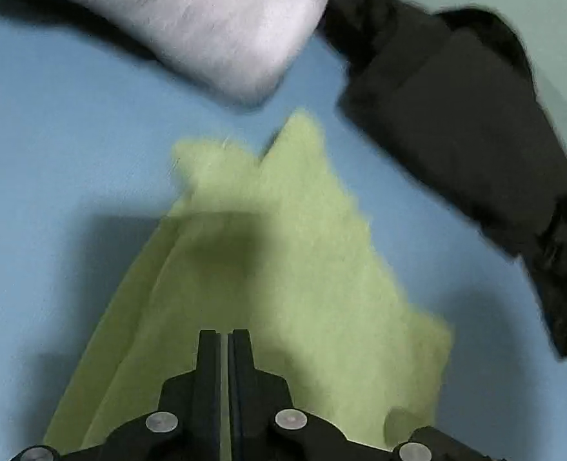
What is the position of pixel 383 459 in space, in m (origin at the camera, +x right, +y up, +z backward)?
(0.024, -0.049, -0.075)

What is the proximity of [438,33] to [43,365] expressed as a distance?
15.23 inches

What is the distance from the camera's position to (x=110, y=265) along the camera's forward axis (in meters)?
0.184

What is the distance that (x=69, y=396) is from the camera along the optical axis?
14.0 centimetres

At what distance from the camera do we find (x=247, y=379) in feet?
0.321

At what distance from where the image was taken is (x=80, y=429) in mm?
135

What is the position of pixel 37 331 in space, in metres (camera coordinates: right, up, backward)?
(-0.106, -0.045, -0.147)

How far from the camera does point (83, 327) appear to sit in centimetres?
16.0

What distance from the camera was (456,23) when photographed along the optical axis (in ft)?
1.220

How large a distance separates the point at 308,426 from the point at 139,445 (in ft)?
0.118

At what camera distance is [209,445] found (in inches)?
2.90

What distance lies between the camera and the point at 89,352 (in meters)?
0.155

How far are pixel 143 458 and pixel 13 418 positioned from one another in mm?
107

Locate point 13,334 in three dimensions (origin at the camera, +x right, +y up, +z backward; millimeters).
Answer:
(-115, -46, -140)

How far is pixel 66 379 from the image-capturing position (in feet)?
0.474
